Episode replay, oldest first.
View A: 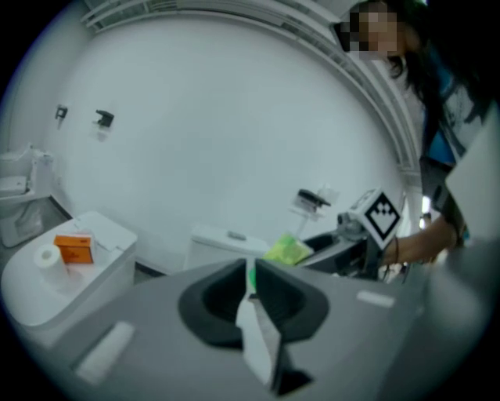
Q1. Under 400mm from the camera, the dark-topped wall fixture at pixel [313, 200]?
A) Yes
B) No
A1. B

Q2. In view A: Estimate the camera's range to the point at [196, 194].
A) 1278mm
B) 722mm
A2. B

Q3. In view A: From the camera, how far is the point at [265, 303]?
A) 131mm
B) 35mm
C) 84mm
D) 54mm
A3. C

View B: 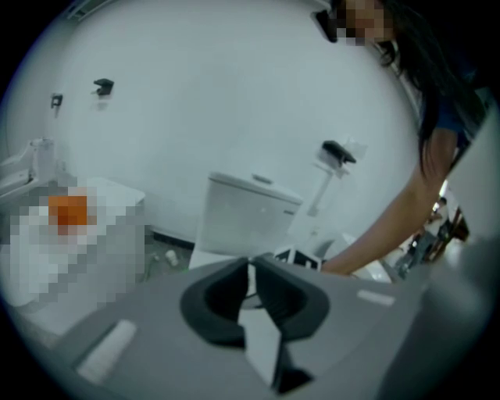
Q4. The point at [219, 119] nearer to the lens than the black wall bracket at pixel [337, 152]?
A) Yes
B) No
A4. A

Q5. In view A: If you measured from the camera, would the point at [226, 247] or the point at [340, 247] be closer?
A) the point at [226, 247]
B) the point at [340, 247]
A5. B

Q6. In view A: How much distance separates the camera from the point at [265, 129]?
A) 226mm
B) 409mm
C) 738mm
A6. C

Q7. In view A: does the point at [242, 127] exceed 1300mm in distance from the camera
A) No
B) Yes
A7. A

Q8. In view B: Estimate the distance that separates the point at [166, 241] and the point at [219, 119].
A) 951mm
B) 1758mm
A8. A

